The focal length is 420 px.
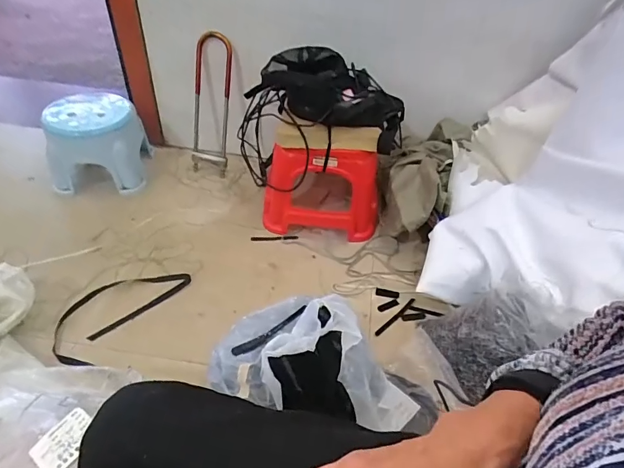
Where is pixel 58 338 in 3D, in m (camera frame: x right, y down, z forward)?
(-0.519, 0.215, 0.857)

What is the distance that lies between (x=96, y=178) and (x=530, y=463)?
4.088ft

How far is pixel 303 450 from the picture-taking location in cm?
36.1

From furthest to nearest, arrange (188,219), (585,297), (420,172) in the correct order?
1. (188,219)
2. (420,172)
3. (585,297)

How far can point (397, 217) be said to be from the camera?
1.190 metres

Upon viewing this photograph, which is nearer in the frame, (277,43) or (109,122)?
(109,122)

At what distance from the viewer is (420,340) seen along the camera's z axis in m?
0.851

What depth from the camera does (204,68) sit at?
1225 millimetres

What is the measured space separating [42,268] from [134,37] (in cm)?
69.9

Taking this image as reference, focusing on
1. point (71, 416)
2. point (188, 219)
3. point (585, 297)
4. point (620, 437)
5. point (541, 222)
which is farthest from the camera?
point (188, 219)

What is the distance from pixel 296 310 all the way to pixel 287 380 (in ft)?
0.401

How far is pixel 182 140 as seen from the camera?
140.3 centimetres

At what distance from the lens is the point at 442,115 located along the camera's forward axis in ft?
4.909

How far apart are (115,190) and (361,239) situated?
0.729 metres

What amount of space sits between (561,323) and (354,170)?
551mm

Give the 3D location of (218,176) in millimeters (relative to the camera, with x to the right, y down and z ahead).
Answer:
(-296, -184, 1328)

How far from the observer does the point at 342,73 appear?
3.396ft

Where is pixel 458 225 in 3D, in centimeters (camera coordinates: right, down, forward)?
(35.3, -2.1, 100.7)

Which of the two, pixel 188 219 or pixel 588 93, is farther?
pixel 188 219

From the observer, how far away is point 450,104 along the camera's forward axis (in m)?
1.422

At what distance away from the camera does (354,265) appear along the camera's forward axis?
43.04 inches

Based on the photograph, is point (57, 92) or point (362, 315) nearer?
point (362, 315)

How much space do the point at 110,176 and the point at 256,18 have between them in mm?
593
